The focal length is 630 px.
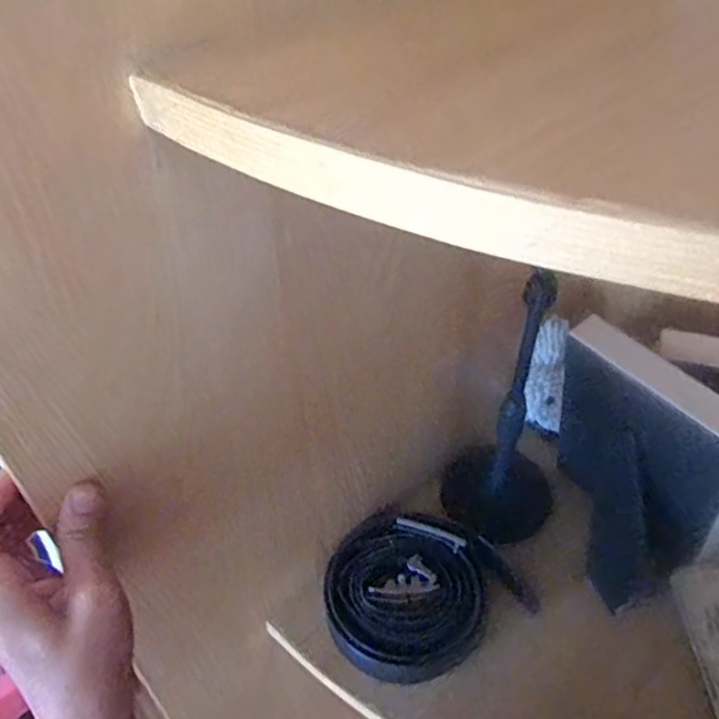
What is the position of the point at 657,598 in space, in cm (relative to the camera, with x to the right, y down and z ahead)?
(26.6, 21.3, 56.6)

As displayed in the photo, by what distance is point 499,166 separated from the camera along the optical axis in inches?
17.63

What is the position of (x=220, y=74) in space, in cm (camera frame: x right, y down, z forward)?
(-6.0, -12.3, 27.5)

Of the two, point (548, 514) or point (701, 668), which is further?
point (548, 514)

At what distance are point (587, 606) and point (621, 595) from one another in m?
0.034

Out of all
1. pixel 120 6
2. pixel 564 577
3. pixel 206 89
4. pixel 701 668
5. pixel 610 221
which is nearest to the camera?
pixel 610 221

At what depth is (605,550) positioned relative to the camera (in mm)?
604

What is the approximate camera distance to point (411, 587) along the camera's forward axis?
55.6 cm

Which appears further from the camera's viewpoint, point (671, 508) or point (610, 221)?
point (671, 508)

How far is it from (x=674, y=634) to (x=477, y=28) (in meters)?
0.504

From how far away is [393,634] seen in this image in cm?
53.4

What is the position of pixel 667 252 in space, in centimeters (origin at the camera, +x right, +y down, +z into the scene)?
(8.0, -2.8, 16.5)

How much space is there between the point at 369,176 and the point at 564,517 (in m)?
0.523

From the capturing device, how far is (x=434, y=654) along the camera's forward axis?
1.742 ft

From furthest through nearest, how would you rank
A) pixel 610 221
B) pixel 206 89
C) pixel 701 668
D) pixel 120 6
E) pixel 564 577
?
pixel 564 577 > pixel 701 668 > pixel 206 89 > pixel 120 6 > pixel 610 221

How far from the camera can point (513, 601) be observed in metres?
0.568

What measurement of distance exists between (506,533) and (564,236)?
1.566ft

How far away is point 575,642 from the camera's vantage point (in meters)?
0.549

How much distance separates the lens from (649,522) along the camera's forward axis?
0.601 meters

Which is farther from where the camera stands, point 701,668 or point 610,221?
point 701,668

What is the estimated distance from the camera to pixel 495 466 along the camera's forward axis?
0.610m

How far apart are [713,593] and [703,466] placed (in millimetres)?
113
